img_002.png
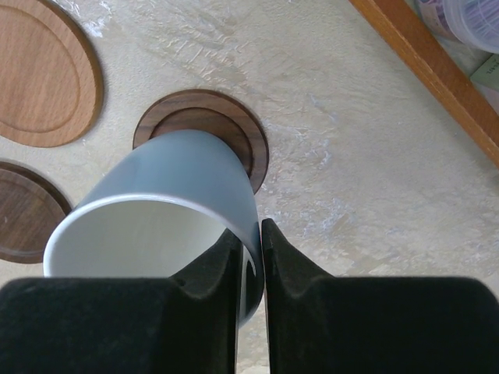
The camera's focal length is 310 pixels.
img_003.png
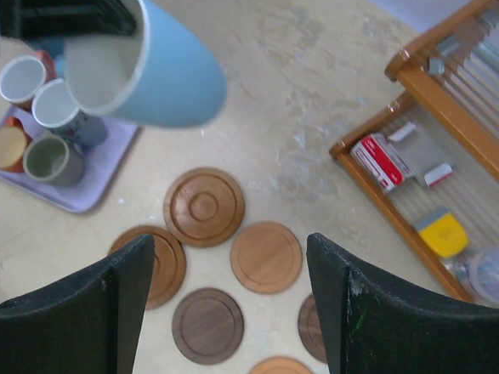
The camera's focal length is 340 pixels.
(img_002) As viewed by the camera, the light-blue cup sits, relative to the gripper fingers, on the left.
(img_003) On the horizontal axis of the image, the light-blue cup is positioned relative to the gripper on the left.
